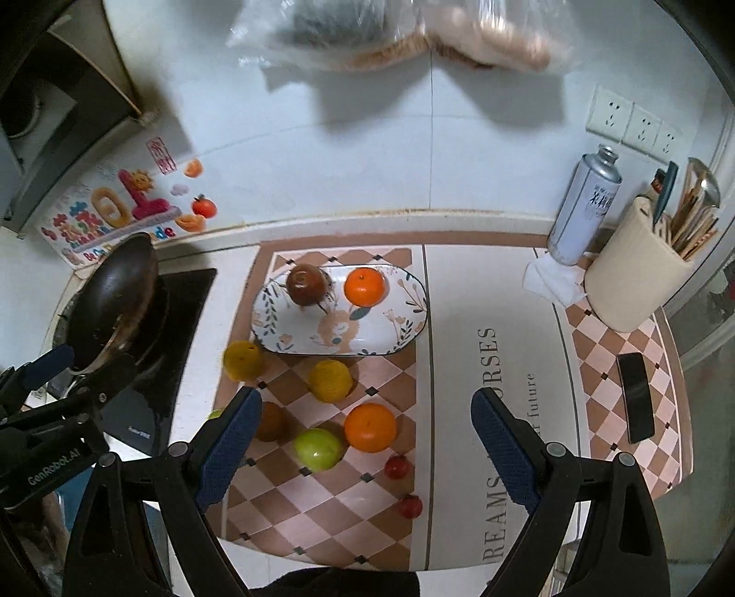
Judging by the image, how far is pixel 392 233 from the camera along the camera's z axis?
52.8cm

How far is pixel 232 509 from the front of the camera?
303 millimetres

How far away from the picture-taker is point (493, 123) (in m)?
0.324

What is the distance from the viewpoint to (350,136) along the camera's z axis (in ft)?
1.213

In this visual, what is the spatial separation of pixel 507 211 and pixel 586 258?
0.205m

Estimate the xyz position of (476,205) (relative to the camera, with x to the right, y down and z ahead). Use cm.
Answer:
(20.5, -19.6, 47.1)

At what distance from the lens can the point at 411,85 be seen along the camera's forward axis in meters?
0.290

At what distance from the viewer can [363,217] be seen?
504 millimetres

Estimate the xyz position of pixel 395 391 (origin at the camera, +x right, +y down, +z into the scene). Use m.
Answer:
(0.041, 0.108, 0.378)

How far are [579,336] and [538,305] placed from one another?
94 mm

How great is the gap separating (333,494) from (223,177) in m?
0.539

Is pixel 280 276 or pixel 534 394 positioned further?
pixel 280 276

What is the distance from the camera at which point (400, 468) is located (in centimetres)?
30.3

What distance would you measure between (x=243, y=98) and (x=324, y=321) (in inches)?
14.72

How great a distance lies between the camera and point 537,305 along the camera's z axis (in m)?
0.415

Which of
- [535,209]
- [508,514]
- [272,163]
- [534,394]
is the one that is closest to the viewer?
[508,514]

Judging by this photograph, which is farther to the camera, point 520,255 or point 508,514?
point 520,255
